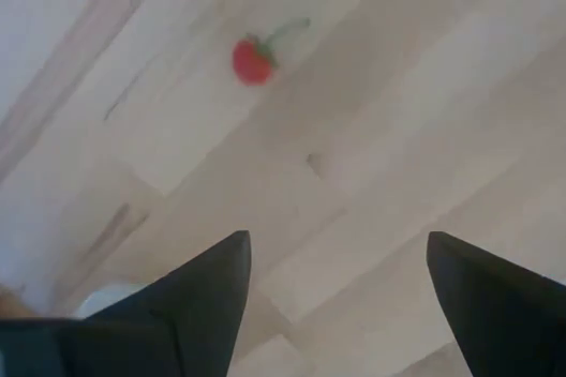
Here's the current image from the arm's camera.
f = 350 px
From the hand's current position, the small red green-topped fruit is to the left.
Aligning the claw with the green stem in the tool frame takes 0.9cm left and 7.7cm up.
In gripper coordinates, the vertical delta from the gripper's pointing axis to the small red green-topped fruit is 5.6cm up.
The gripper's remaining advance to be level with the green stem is 13.6cm.
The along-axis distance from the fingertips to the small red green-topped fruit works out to 13.7cm.
